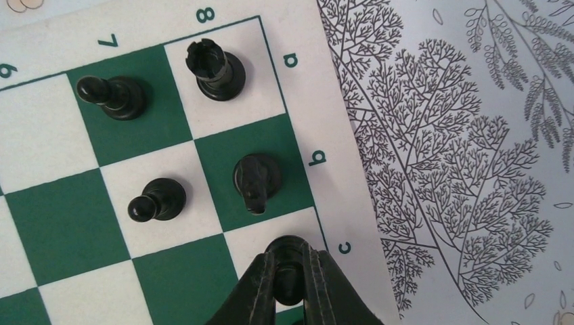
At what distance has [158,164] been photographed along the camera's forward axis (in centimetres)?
10.9

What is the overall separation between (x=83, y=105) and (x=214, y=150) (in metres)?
0.051

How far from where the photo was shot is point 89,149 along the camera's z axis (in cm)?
10.8

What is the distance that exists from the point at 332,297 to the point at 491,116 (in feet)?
0.326

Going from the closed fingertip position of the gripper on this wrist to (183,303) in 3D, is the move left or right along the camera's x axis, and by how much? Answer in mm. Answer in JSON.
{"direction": "left", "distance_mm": 43}

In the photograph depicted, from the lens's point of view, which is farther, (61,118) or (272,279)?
(61,118)

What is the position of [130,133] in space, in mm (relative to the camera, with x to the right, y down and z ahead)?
(-59, -12, 108)

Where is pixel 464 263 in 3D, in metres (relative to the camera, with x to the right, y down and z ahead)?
(0.072, 0.040, 0.118)

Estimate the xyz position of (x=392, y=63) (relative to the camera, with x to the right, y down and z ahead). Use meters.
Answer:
(0.040, -0.039, 0.111)

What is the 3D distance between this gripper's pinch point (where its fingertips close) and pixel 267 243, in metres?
0.020

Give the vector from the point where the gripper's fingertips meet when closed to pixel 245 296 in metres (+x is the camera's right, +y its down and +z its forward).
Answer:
(-0.012, -0.005, -0.031)

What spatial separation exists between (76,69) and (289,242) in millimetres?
101

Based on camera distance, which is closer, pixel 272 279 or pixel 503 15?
pixel 272 279

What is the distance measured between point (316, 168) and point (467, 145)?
6.1 centimetres

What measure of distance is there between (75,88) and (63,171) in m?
0.031

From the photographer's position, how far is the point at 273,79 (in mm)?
109

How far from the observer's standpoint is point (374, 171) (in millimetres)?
114

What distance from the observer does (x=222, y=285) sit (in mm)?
113

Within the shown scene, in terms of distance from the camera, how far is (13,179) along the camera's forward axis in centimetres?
10.8

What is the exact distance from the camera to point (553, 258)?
0.119 meters

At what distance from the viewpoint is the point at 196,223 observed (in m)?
0.111

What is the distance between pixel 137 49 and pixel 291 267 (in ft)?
0.311

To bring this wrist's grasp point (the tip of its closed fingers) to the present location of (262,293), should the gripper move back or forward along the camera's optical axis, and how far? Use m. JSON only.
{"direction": "back", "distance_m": 0.029}

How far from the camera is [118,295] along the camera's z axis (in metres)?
0.112
